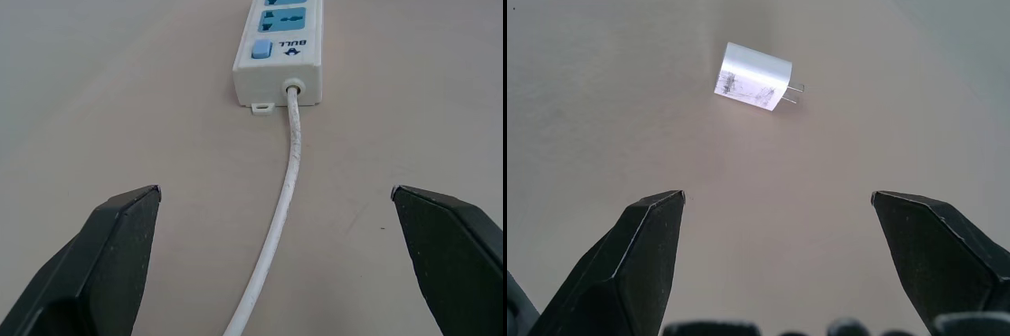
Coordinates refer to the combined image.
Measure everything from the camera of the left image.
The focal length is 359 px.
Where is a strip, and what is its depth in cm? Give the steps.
Pixel: (281, 27)
Edge pixels: (243, 32), (321, 33)
Size in pixels = √((321 − 243)² + (33 − 32)²) = 78 px
Actual size ≈ 5.3 cm
Distance from the camera = focal length × actual size ÷ size in pixels = 359 × 5.3 ÷ 78 = 24.4 cm
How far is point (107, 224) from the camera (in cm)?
7.1
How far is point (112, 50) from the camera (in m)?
0.330
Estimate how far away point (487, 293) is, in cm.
6.4
